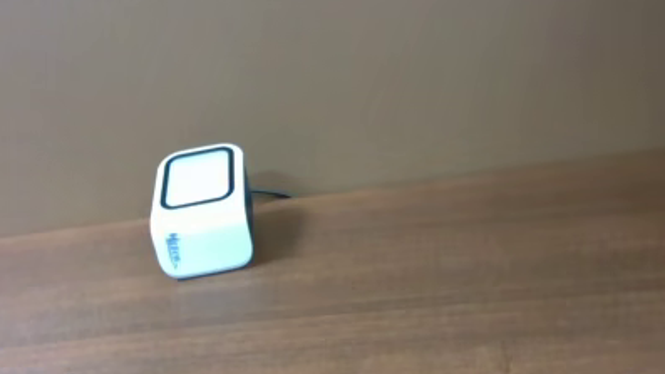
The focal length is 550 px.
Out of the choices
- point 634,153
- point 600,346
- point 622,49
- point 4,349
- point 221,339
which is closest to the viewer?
point 600,346

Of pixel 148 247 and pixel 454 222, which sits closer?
pixel 454 222

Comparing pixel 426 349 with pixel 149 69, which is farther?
pixel 149 69

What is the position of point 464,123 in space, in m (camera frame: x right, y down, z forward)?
(0.147, -0.070, 0.601)

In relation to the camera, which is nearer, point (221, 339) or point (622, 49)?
point (221, 339)

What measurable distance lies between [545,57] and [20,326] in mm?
572

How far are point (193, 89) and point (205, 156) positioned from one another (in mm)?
88

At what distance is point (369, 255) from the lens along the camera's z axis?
0.50m

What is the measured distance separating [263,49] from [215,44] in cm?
5.1

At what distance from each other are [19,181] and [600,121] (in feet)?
2.23

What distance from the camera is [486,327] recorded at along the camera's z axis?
14.95 inches

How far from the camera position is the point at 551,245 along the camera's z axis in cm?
46.3

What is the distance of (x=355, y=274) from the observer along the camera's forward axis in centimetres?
47.4

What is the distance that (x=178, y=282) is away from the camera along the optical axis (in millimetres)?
515

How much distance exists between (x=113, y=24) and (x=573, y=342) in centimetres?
52.5

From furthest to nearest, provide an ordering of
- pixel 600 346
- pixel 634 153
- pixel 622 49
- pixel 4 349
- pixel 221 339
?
pixel 634 153 > pixel 622 49 > pixel 4 349 > pixel 221 339 > pixel 600 346

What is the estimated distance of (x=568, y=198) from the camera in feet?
1.75

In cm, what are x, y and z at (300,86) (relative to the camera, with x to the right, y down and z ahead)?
(-3.4, -10.8, 59.4)

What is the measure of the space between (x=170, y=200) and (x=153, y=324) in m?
0.12

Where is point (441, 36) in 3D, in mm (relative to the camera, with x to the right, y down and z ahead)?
(113, -155, 563)

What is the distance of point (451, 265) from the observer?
460mm

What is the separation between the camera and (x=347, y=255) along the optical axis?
507 mm

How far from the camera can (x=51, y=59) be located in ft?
1.96
